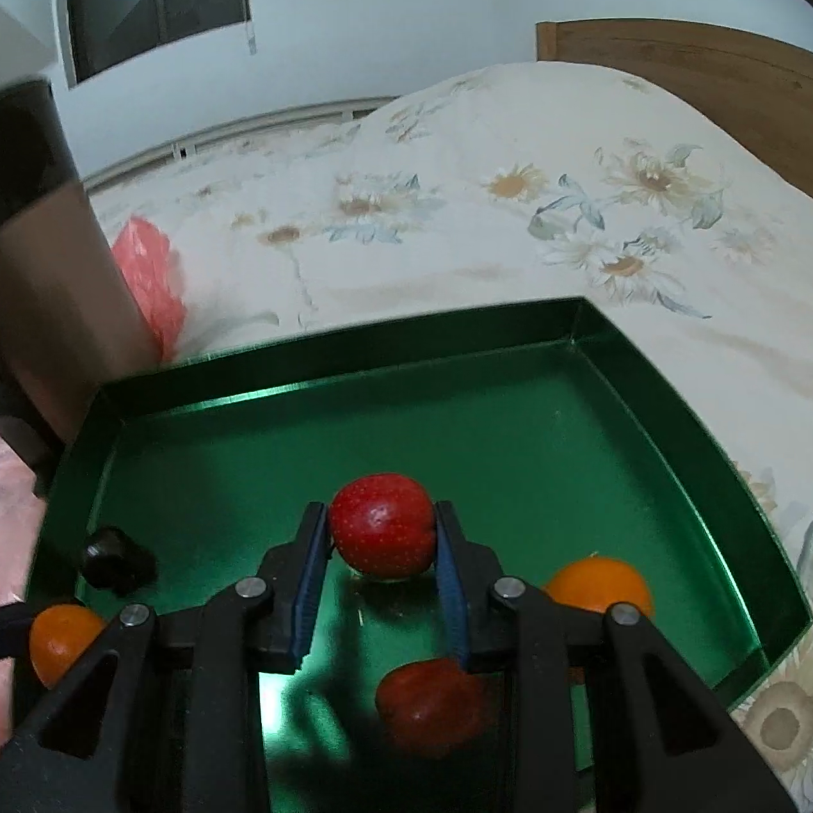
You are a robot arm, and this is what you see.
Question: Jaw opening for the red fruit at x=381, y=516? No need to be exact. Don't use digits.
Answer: twenty-eight millimetres

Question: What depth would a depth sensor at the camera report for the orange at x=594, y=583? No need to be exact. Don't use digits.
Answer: ninety-three millimetres

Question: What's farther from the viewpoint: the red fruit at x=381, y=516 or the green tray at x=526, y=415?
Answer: the green tray

